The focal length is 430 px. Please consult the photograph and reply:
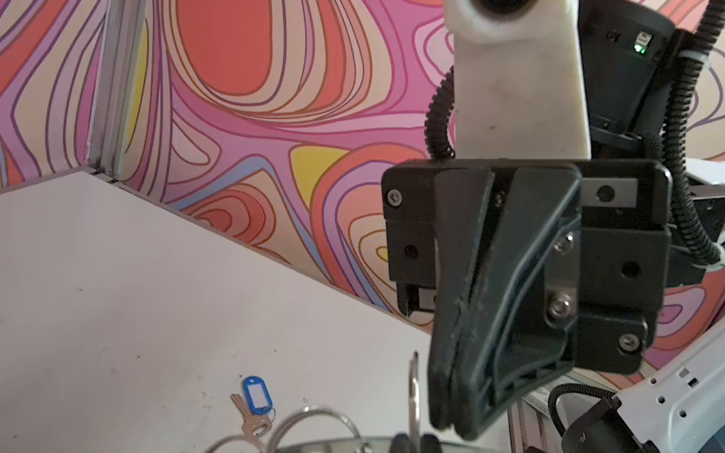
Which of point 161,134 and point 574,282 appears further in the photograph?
point 161,134

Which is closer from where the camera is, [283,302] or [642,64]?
[642,64]

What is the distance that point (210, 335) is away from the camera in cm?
51.5

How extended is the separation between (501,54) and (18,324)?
1.647ft

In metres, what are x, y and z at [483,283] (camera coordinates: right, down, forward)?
(0.031, 0.013, 0.106)

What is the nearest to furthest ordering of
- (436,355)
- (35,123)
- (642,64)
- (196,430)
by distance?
(436,355)
(642,64)
(196,430)
(35,123)

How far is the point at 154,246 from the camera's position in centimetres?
61.6

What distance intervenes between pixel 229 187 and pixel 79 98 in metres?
0.240

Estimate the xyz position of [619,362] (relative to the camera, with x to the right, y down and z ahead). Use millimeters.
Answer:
(89, 44, 141)

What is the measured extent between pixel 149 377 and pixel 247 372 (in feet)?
0.298

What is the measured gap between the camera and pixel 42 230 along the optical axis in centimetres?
57.5

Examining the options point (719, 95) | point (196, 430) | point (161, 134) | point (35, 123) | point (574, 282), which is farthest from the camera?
point (161, 134)

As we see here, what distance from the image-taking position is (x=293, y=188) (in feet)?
2.373

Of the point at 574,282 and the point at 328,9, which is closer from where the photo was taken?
the point at 574,282

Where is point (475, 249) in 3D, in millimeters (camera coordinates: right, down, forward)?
(31, 6, 116)

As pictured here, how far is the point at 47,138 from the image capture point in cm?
68.2

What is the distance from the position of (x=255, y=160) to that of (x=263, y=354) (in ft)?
1.053

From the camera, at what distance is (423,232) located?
0.174m

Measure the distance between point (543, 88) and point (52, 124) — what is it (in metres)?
0.745

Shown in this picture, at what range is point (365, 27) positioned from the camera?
0.613m

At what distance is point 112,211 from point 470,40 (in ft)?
2.112

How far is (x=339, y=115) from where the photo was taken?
2.178 ft

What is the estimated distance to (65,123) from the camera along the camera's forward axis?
696 millimetres
